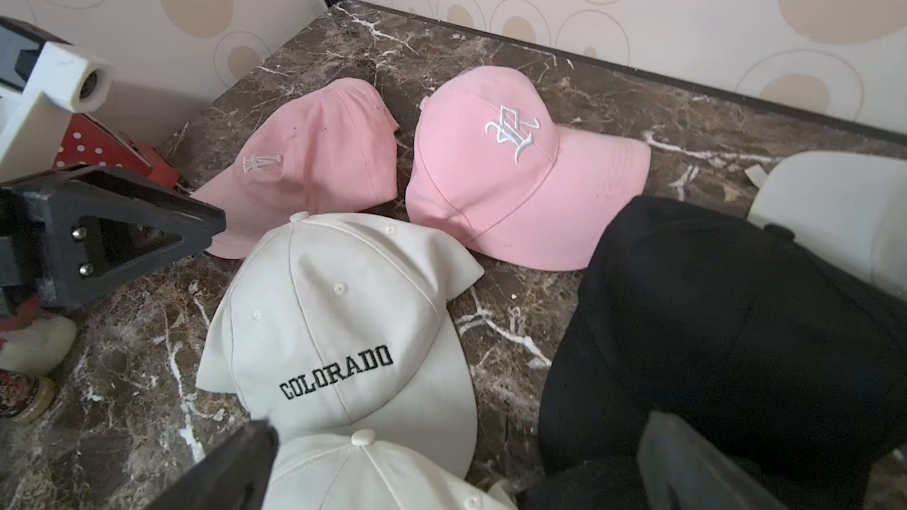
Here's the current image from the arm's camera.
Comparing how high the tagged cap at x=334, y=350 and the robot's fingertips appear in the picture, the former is higher.
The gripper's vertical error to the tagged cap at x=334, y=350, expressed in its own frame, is 11 centimetres down.
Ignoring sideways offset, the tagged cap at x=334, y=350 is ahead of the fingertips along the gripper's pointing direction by 13 centimetres.
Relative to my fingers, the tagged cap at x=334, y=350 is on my left.
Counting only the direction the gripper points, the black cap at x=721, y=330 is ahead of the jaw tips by 10 centimetres.
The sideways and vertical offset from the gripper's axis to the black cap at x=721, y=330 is 14 centimetres right and 6 centimetres down.
